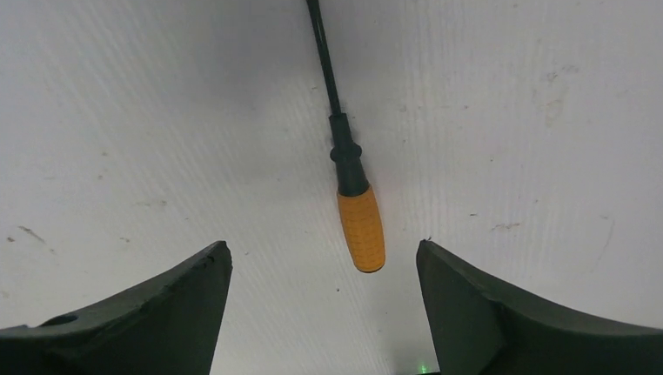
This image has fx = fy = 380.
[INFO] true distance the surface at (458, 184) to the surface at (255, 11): 13 centimetres.
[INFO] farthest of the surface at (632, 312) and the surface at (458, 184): The surface at (632, 312).
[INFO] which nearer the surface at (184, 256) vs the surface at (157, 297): The surface at (157, 297).
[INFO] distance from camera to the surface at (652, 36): 16 centimetres.
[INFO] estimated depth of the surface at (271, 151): 20 centimetres.
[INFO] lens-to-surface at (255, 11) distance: 16 centimetres.
